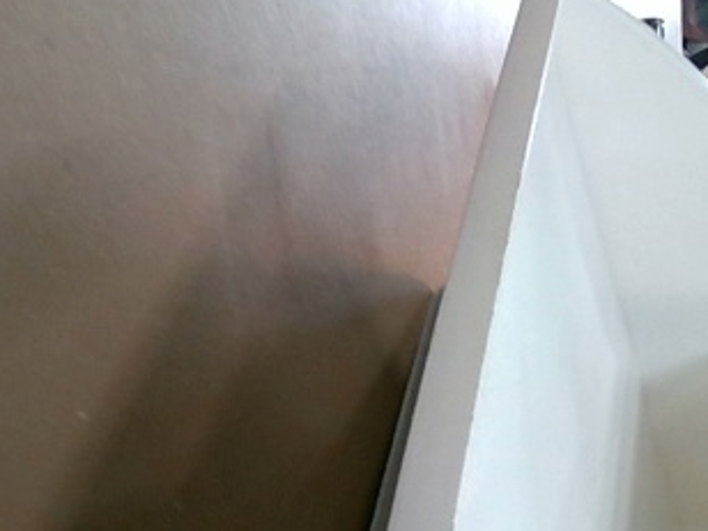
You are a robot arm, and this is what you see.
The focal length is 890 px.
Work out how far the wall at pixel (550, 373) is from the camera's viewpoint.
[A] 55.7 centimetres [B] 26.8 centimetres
[B] 26.8 centimetres
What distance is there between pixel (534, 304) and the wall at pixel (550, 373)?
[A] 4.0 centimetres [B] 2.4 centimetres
[B] 2.4 centimetres
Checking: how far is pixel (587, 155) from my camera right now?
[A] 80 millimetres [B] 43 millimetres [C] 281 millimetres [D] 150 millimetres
[C] 281 millimetres
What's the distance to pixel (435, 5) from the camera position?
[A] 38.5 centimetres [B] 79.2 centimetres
[A] 38.5 centimetres
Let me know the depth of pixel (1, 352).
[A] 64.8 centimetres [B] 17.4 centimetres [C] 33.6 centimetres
[B] 17.4 centimetres
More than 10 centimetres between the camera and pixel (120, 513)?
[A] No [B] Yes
[B] Yes
